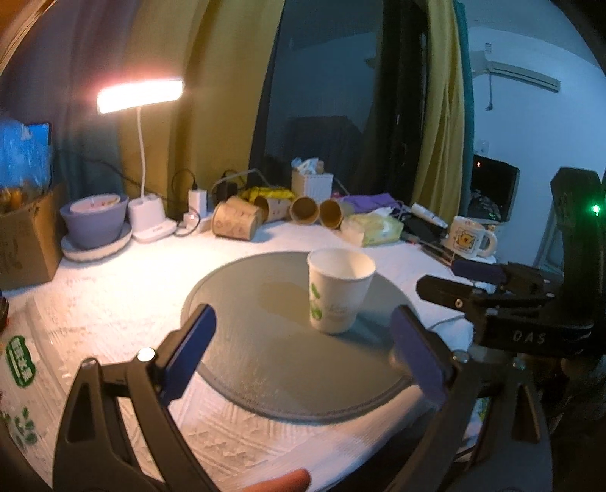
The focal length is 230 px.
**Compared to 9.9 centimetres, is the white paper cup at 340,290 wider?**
No.

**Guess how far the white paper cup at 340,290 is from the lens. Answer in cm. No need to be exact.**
Its depth is about 22 centimetres.

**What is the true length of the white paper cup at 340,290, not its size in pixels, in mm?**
Around 98 millimetres, longest side.

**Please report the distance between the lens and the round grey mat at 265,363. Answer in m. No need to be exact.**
About 0.20 metres from the camera.

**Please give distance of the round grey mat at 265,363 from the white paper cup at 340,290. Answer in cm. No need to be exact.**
Roughly 10 centimetres in a straight line.

